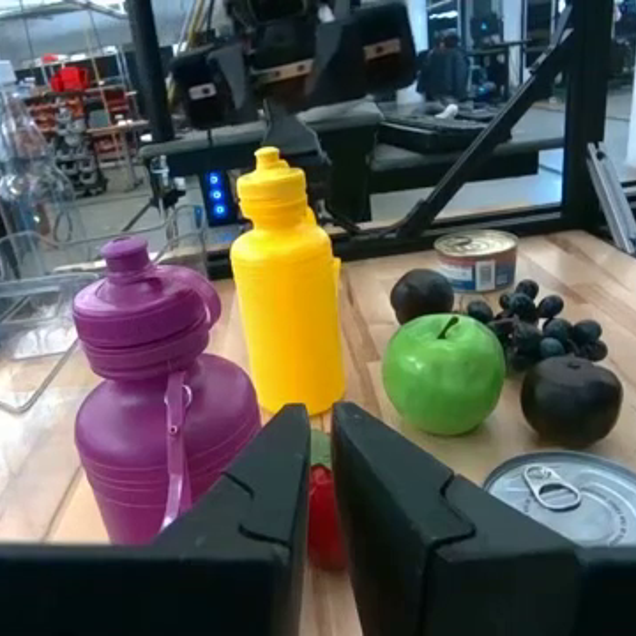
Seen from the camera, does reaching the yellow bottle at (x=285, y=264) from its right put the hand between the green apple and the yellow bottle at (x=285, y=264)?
yes

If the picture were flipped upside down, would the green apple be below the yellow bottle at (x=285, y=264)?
no

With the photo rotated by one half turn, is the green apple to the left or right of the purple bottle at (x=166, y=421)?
left

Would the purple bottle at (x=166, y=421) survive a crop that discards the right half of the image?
yes

